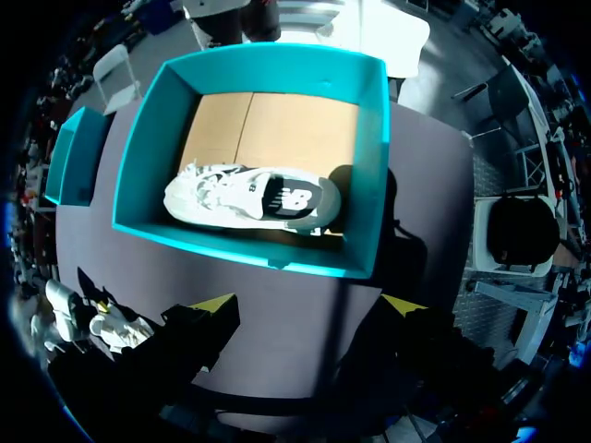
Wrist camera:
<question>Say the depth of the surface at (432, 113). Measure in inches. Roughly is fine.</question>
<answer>around 44 inches</answer>
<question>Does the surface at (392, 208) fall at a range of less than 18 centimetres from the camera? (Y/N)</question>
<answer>N</answer>
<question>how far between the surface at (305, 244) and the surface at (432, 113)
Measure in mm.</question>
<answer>around 1590 millimetres</answer>
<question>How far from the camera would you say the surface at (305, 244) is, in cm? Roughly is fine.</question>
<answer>around 33 centimetres</answer>
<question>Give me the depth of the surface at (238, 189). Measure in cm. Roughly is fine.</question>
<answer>around 22 centimetres</answer>
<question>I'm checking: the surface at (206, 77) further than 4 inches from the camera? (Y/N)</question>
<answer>Y</answer>
